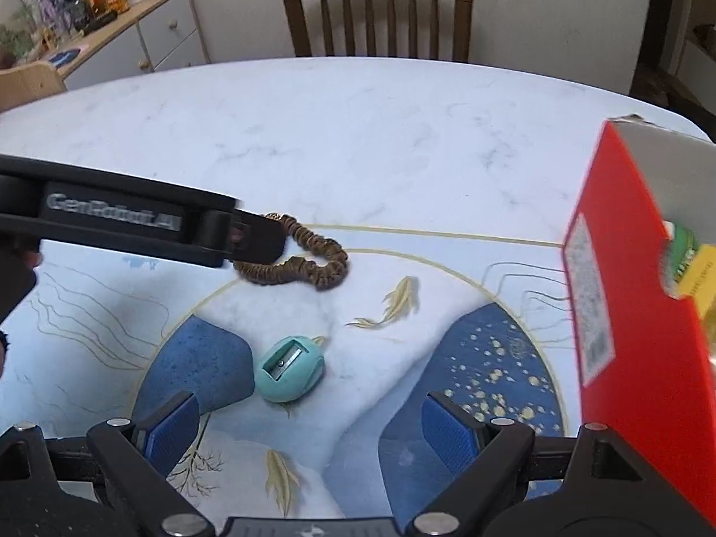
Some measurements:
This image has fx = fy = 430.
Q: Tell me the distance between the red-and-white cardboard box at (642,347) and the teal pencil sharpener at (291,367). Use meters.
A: 0.169 meters
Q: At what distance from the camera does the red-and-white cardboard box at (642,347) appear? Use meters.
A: 0.142 meters
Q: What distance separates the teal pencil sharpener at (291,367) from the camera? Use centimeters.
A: 21.8 centimeters
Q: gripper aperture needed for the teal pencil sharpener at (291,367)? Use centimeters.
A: 4.0 centimeters
